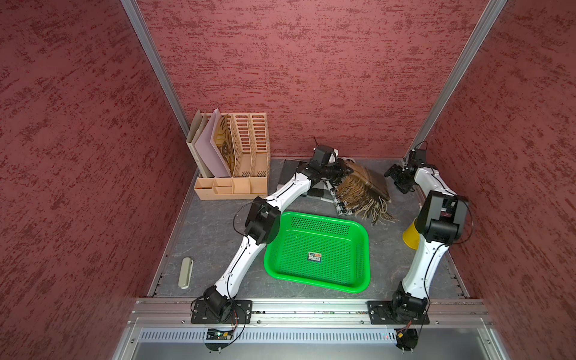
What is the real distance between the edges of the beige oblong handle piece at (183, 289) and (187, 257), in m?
0.110
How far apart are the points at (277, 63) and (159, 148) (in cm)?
59.4
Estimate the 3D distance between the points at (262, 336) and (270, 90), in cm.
93.8
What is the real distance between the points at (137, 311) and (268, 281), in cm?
46.3
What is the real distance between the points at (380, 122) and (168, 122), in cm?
99.6
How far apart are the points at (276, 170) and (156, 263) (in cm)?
67.3
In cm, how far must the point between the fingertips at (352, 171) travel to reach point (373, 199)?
15.8
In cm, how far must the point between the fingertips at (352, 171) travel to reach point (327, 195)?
18.0
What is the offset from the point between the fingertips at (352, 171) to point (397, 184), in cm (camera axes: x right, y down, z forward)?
19.9, 5.5, 0.4
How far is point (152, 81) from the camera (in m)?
0.858
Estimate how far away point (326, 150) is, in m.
0.782
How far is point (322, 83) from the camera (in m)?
0.930
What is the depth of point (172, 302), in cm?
78.4
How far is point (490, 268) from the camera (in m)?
0.754
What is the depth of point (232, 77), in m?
0.913
